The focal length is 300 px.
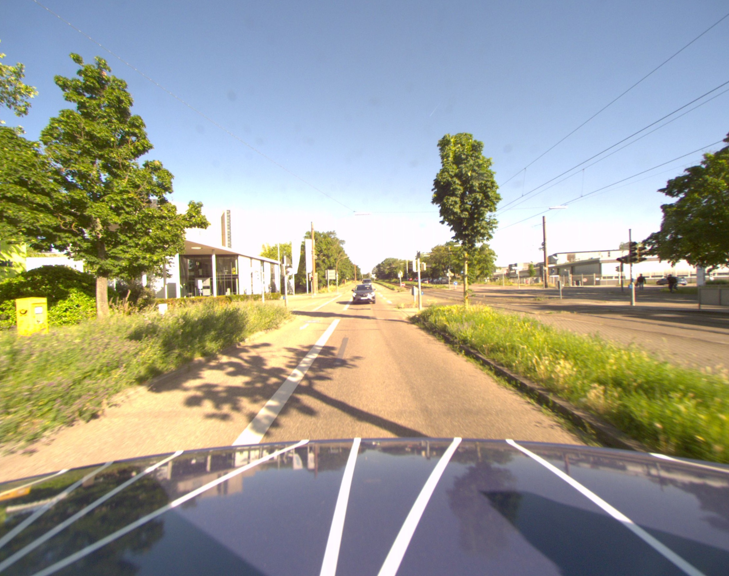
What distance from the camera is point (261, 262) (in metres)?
61.5

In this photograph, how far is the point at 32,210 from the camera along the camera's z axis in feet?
33.4

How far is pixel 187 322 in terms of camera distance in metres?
7.81

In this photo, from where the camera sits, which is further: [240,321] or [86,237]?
[86,237]

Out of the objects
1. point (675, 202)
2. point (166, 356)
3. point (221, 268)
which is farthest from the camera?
point (221, 268)

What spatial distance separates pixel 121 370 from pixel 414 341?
6818mm

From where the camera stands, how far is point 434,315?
11.4 metres

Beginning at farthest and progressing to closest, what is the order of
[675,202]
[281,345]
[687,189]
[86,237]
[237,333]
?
[675,202], [687,189], [86,237], [281,345], [237,333]

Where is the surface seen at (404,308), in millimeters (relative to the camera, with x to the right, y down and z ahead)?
(2458, 1319, 18745)

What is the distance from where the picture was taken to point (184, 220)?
49.9 ft

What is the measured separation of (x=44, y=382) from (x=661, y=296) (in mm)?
35547

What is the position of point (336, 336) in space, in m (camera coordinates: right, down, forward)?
(-0.95, 1.60, 9.83)

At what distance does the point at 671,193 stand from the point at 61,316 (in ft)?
142

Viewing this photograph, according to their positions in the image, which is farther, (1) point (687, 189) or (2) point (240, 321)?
(1) point (687, 189)

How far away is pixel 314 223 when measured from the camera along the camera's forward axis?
45.4 meters

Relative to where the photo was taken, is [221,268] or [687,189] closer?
[687,189]

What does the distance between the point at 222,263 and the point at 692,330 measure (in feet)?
190

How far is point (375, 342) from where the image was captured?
878cm

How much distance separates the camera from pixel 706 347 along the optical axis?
6.76 meters

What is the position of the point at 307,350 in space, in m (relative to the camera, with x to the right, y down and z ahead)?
(-1.50, 1.63, 7.67)

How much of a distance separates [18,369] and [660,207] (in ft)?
131

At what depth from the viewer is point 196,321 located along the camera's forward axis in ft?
23.3

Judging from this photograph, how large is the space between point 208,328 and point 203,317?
0.56 meters
